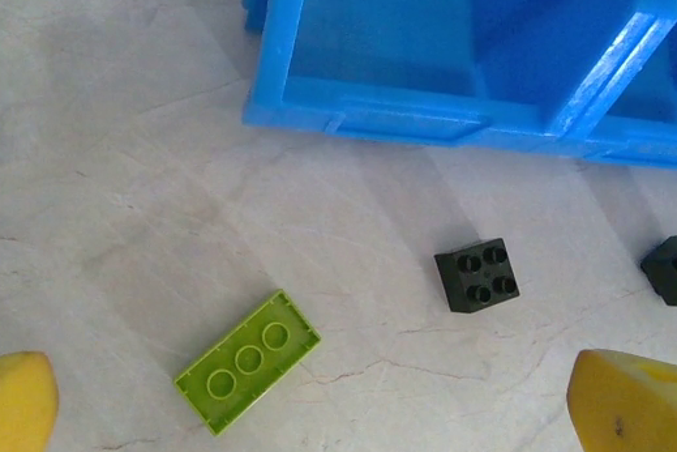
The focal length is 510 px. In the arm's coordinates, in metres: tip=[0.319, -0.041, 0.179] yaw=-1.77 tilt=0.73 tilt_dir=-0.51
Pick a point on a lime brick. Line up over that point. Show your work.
Lime brick: at (249, 361)
Going straight down, the gripper lands at: (221, 338)
Gap right in the image ≈ 0.013 m
Gap up in the image ≈ -0.011 m
Image right, in the arm's axes = (cos(yaw), sin(yaw)) = (cos(-1.77), sin(-1.77)) = (-0.198, -0.980)
Image up, in the arm's axes = (-sin(yaw), cos(yaw)) = (0.980, -0.198)
Move = gap right × image right + gap up × image up = 0.013 × (-0.198, -0.980) + (-0.011) × (0.980, -0.198) = (-0.013, -0.011) m
New position = tip + move = (0.319, -0.041) + (-0.013, -0.011) = (0.306, -0.052) m
Distance to move = √((-0.013)² + (-0.011)²) = 0.017 m
Lined up already (within 0.02 m)? 0.017 < 0.02, so yes
